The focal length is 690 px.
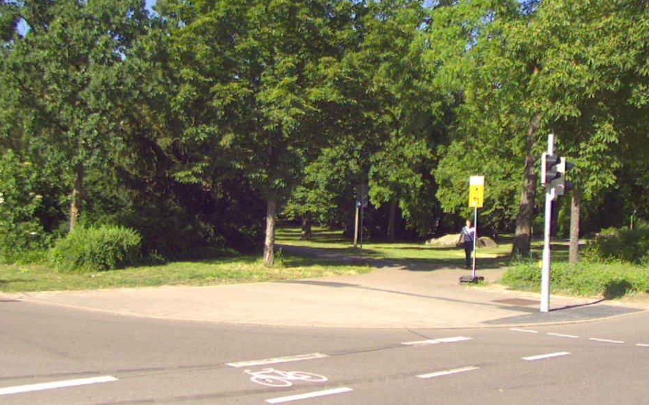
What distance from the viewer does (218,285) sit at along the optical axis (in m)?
17.1

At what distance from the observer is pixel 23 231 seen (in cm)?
2210

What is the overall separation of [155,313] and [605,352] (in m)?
7.27

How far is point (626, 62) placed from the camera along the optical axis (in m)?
17.9

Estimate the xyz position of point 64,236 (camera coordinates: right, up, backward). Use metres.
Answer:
(-9.02, -1.14, -23.25)

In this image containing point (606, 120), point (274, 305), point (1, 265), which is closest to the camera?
point (274, 305)

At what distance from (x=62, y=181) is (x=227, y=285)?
11.5 m

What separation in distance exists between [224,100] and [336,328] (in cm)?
1104

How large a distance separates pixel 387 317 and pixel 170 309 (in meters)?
3.96

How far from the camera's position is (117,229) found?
69.7ft

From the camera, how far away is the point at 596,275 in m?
17.5

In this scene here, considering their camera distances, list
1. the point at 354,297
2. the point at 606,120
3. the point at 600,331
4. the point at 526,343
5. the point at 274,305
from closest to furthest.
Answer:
the point at 526,343
the point at 600,331
the point at 274,305
the point at 354,297
the point at 606,120

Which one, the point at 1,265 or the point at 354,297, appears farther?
the point at 1,265

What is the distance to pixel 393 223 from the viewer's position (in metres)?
59.5

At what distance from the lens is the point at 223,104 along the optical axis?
66.6ft

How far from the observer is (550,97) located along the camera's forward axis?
61.6ft

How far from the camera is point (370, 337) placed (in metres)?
9.84

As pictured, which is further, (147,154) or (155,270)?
(147,154)

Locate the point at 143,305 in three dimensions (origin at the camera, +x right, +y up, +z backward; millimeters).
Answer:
(-3475, -1907, -12854)

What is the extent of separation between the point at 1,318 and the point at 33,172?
12.9 m

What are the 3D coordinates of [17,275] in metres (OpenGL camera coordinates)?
(-8.10, -1.85, -17.57)

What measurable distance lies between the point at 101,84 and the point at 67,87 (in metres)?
2.08

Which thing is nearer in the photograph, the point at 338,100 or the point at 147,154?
the point at 338,100
